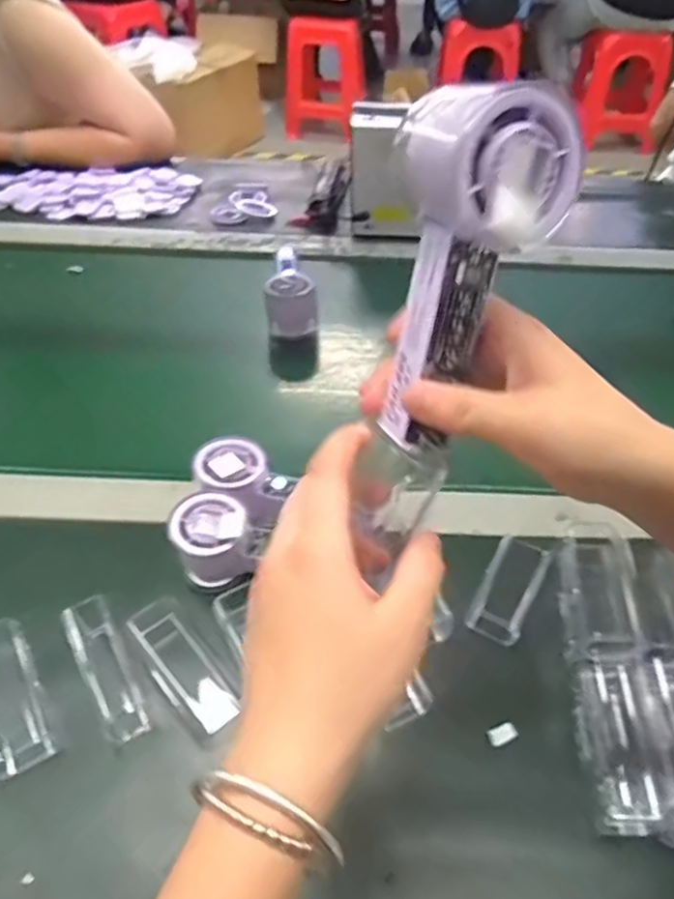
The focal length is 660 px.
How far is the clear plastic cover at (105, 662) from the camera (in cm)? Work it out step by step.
Endpoints: (78, 601), (134, 739)
Physical size ~ 10.1 cm
Apparent size = sqrt((134 - 78)**2 + (739 - 601)**2) = 149 px
Depth = focal length * physical size / apparent size = 660 * 10.1 / 149 = 44.7 cm
